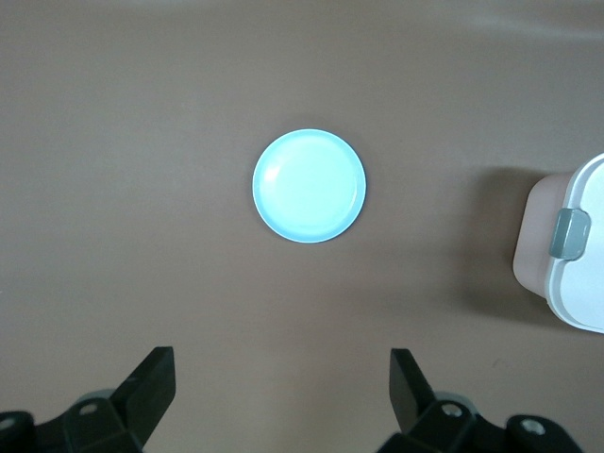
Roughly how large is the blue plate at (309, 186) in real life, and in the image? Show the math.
Actual span ≈ 18.6 cm
Edge pixels: (309, 129), (309, 243)
Span in pixels = 243 - 129 = 114 px
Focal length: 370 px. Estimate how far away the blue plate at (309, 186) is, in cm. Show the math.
Distance from the camera = focal length * actual span / span in pixels = 370 * 18.6 / 114 = 60.4 cm
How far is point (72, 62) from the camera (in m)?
0.611
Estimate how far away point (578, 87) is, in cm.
59.6
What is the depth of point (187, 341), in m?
0.649
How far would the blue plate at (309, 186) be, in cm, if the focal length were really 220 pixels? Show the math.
Distance from the camera = focal length * actual span / span in pixels = 220 * 18.6 / 114 = 35.9 cm
